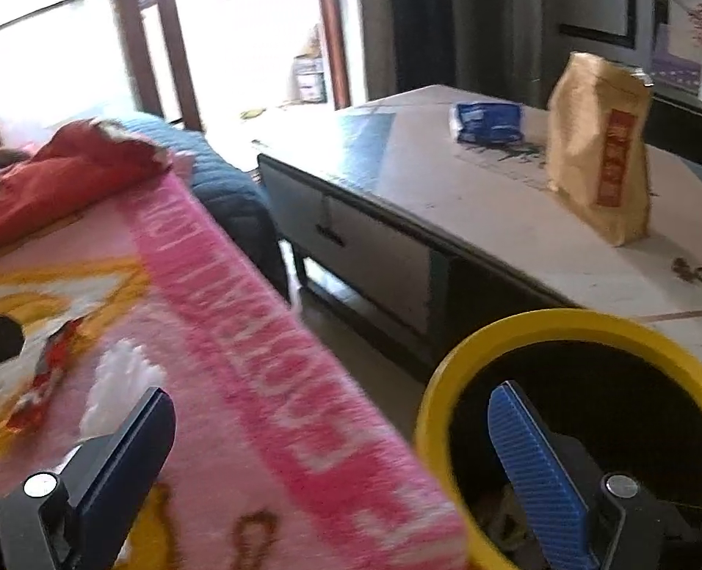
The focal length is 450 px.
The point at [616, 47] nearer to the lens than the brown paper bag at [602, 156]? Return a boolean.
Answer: False
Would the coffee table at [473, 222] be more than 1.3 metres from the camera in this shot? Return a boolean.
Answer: False
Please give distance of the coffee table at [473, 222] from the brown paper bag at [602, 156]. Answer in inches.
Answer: About 8.6 inches.
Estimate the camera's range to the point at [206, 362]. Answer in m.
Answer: About 0.286 metres.
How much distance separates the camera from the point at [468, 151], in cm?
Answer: About 87.6 centimetres.
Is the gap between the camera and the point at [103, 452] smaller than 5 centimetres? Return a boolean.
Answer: False
